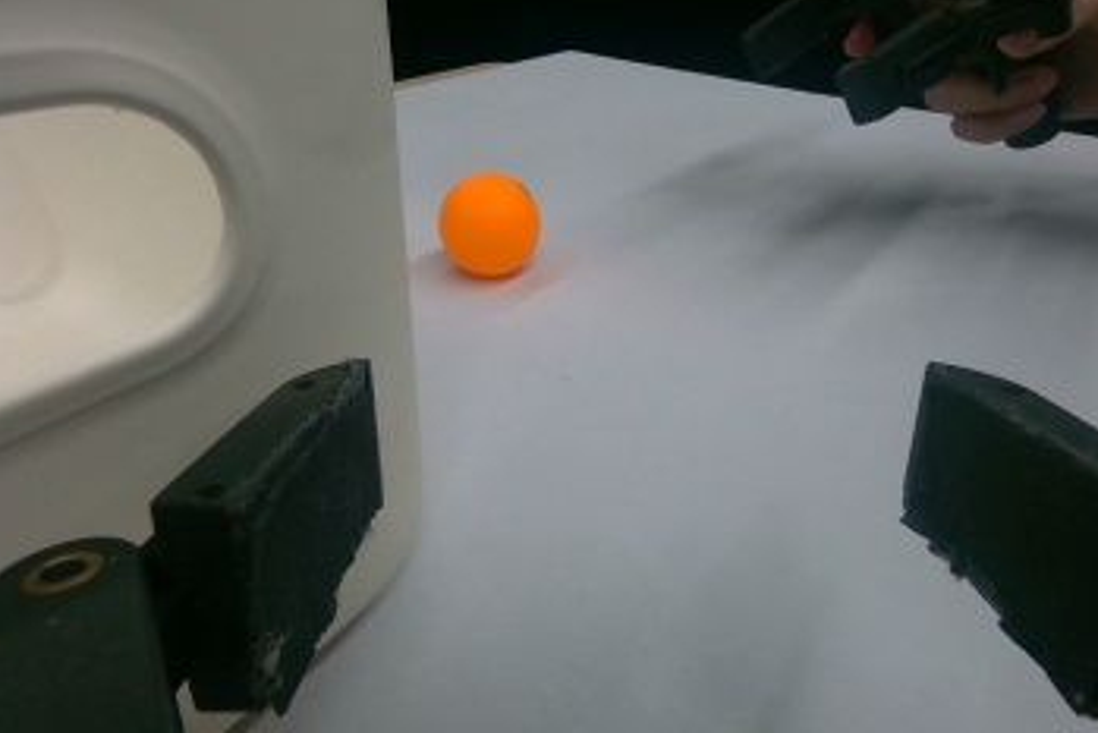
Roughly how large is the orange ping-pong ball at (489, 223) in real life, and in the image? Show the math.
True size ≈ 3.9 cm
Opposite edges: (489, 174), (489, 275)
Size in the image = 275 - 174 = 101 px
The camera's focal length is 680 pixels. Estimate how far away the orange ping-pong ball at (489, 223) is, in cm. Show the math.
Depth = focal length · true size / size in the image = 680 · 3.9 / 101 = 26.3 cm
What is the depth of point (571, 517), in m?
0.17
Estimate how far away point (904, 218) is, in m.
0.35
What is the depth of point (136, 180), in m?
0.19
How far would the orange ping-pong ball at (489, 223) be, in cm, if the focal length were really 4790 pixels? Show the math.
Depth = focal length · true size / size in the image = 4790 · 3.9 / 101 = 185.0 cm
